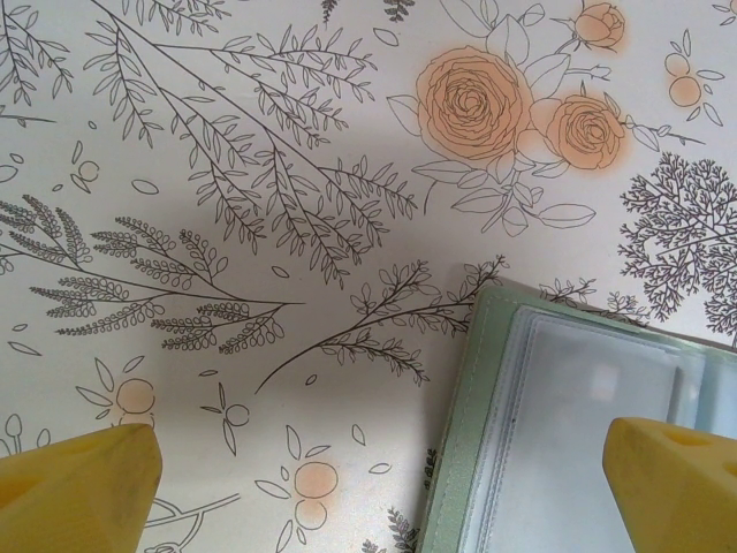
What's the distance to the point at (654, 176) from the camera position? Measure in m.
0.16
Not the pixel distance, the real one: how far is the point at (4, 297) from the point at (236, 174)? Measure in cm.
7
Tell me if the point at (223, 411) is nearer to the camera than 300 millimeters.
yep
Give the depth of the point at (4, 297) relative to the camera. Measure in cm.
13
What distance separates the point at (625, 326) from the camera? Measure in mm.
148
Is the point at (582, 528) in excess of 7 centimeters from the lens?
yep
